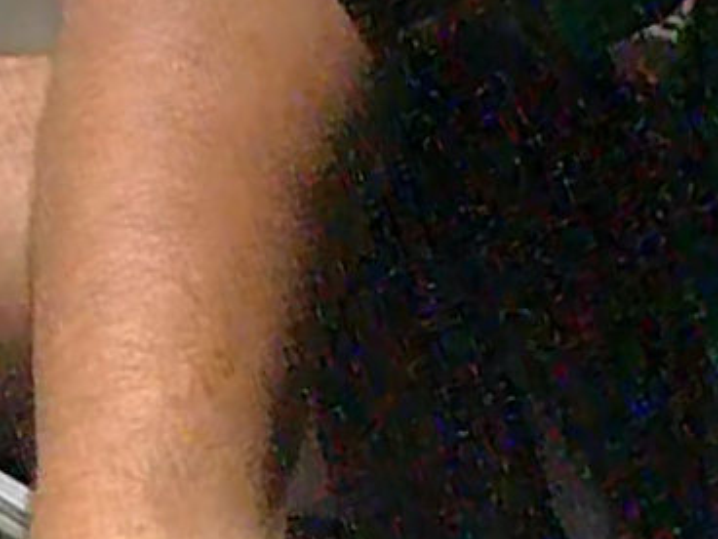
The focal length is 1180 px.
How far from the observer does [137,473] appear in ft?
0.73

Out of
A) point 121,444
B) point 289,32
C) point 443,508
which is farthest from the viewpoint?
point 443,508

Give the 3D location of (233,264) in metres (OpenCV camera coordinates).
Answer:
(-0.028, -0.001, 0.264)

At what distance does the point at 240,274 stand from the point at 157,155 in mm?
34

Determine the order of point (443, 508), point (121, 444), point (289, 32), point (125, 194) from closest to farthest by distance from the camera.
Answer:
point (121, 444) → point (125, 194) → point (289, 32) → point (443, 508)

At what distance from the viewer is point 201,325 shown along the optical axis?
24.9 centimetres

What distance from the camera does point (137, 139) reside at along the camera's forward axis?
27.4cm

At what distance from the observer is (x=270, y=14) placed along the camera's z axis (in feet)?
0.98

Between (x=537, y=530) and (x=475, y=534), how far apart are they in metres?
0.02

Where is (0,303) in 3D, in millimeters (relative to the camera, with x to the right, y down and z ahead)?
(-103, 10, 342)

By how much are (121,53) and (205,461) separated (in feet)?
0.36

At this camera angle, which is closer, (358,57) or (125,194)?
(125,194)

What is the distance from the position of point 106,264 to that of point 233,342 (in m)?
0.03

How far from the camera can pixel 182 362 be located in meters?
0.24

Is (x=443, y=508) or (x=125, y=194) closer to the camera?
(x=125, y=194)

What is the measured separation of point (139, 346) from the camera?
0.24 m

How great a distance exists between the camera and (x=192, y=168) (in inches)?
10.76

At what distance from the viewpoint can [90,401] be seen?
0.780 ft

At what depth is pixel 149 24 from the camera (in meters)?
0.29

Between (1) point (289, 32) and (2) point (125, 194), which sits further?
(1) point (289, 32)

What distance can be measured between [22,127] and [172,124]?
97 millimetres

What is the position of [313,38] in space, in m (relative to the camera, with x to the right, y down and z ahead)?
(-0.011, -0.058, 0.301)

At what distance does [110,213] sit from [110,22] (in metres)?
0.06
